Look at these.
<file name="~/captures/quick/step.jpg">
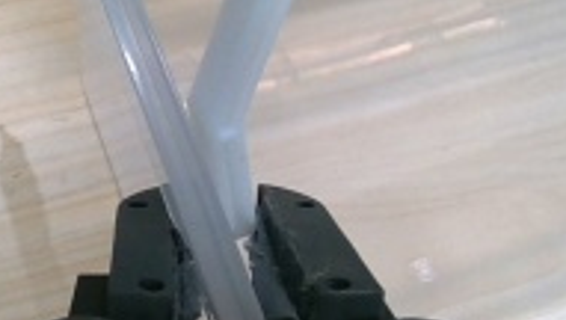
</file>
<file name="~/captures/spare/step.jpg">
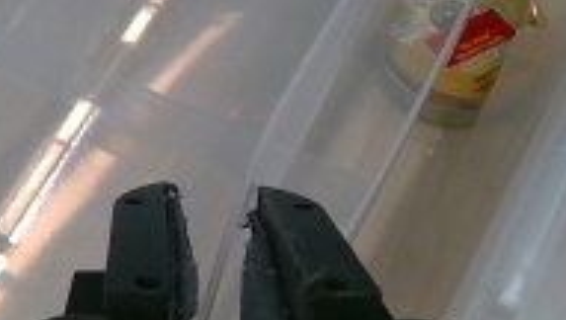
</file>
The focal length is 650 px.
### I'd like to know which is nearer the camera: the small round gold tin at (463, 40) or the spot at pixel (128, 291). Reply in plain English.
Closer: the spot at pixel (128, 291)

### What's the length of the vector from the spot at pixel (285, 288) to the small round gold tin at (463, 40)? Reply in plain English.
They're about 237mm apart.

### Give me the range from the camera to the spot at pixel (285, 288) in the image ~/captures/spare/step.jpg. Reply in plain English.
Looks like 90mm.

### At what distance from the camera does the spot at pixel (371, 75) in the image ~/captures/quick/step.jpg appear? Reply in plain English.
Somewhere near 210mm.

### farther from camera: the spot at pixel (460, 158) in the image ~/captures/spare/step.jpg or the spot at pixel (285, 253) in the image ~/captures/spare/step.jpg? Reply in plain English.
The spot at pixel (460, 158) in the image ~/captures/spare/step.jpg.

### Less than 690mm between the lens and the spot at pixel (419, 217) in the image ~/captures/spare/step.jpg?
yes

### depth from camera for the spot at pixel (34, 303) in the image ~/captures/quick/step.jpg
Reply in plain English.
About 162mm.

